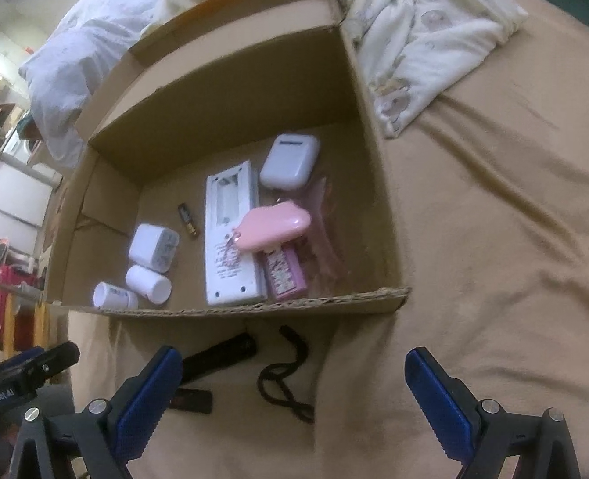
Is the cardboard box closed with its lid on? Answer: No, the box is open.
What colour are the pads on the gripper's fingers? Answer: Dark blue.
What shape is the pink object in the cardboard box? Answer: It is a rounded oval.
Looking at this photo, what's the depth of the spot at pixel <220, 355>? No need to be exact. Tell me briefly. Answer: Looks like 19 centimetres.
